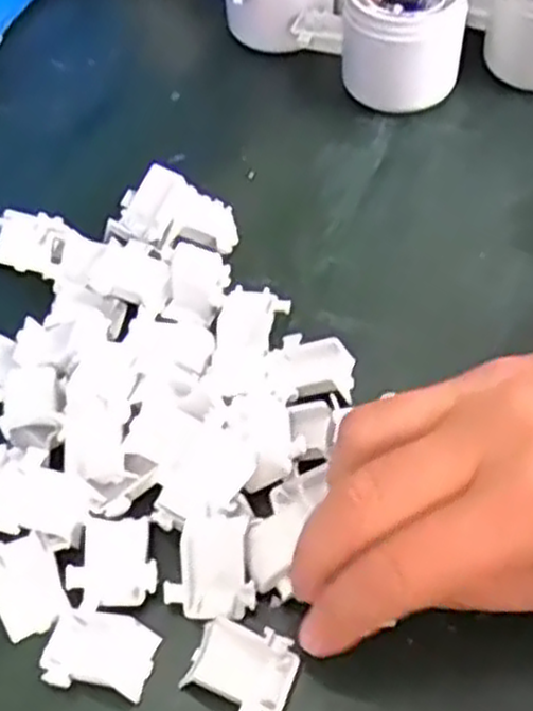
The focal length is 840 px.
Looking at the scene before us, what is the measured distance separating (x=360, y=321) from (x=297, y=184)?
0.090 meters

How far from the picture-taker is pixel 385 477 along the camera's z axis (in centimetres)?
22.7

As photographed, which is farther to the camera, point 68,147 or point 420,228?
point 68,147

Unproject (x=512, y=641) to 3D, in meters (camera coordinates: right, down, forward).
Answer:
(0.079, 0.091, 0.263)

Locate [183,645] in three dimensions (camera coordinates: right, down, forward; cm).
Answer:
(-2.7, 9.4, 26.7)

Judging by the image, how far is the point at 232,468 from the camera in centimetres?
28.6

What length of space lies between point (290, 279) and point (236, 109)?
118 mm

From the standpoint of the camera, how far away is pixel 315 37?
428 mm

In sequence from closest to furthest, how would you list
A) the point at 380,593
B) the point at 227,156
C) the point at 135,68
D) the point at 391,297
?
the point at 380,593, the point at 391,297, the point at 227,156, the point at 135,68

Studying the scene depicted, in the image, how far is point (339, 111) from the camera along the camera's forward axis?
1.428 feet

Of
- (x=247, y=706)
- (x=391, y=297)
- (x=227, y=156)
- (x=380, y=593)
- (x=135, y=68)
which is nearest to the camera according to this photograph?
(x=380, y=593)

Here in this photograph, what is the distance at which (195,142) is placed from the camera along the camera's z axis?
1.379ft

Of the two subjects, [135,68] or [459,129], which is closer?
[459,129]

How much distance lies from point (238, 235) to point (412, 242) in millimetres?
77

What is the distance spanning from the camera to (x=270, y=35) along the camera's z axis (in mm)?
450

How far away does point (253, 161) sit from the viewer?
41.1cm

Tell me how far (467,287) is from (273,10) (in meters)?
0.190

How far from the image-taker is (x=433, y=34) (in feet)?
1.299

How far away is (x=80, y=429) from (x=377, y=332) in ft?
0.411

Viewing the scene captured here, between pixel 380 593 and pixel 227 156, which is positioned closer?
pixel 380 593

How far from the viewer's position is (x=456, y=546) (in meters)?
0.216

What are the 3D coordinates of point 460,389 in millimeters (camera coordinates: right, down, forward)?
(56, 10, 240)

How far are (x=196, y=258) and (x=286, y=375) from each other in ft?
0.202
